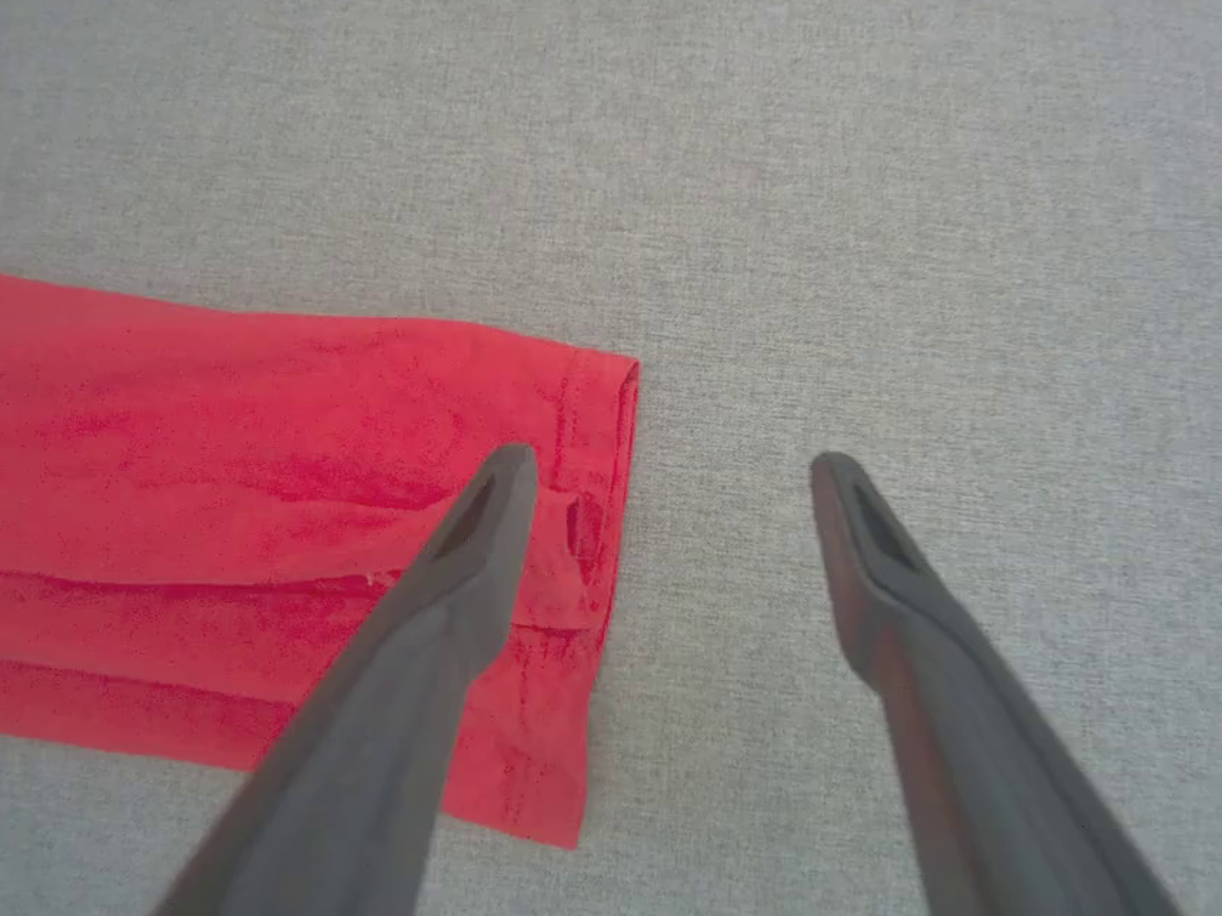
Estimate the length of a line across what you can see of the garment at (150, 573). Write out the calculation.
True span ≈ 13.1 cm
Edges: (125, 749), (188, 306)
Span in pixels = √((188 - 125)² + (749 - 306)²) = 447 px
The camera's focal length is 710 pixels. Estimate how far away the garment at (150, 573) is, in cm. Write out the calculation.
Distance from the camera = focal length · true span / span in pixels = 710 · 13.1 / 447 = 20.8 cm
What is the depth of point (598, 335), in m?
0.218
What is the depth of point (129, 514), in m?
0.204
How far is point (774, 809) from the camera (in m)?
0.191
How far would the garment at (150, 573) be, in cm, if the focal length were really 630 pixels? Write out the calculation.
Distance from the camera = focal length · true span / span in pixels = 630 · 13.1 / 447 = 18.5 cm
